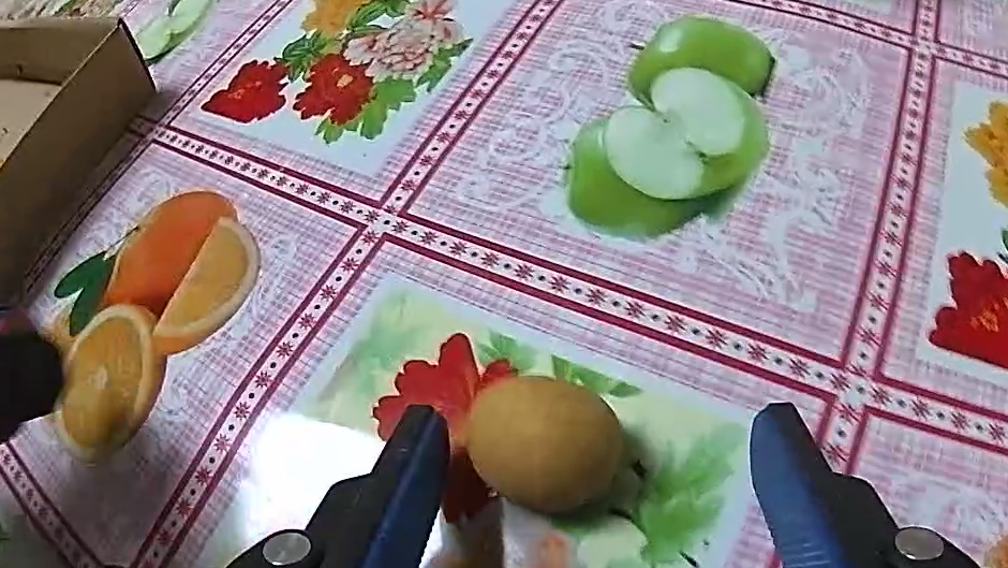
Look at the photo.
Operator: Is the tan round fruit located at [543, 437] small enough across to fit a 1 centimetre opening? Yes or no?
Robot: no
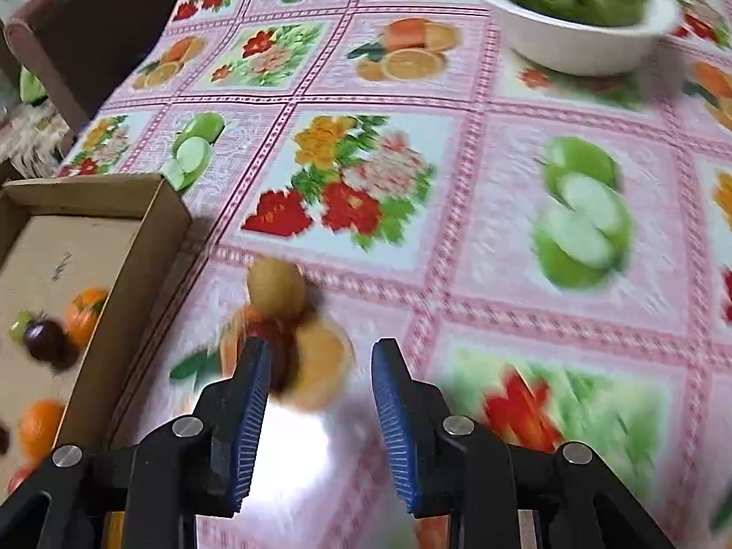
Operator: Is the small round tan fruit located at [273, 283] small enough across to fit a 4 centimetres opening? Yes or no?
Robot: yes
